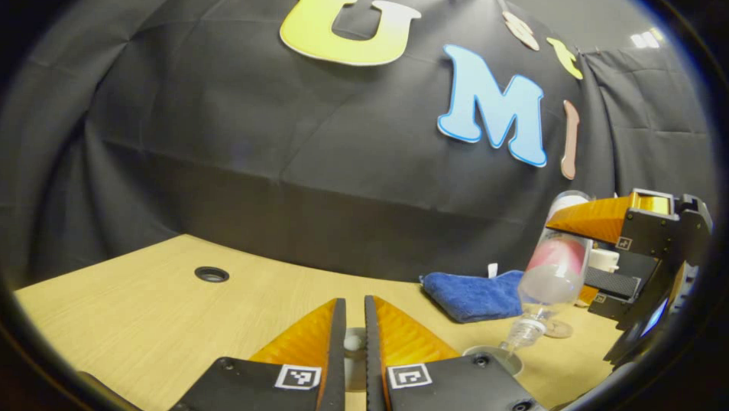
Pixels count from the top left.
<question>Need depth of the blue cloth seen at <474, 292> from the camera.
[A] 82.1 cm
[B] 43.6 cm</question>
<answer>[B]</answer>
<question>Please tell me the depth of the surface at <213, 160> as seen from the camera.
[A] 43.9 cm
[B] 20.5 cm</question>
<answer>[A]</answer>
<question>Camera distance of the surface at <463, 163>?
[A] 54.3 cm
[B] 118.4 cm
[C] 24.9 cm</question>
<answer>[A]</answer>
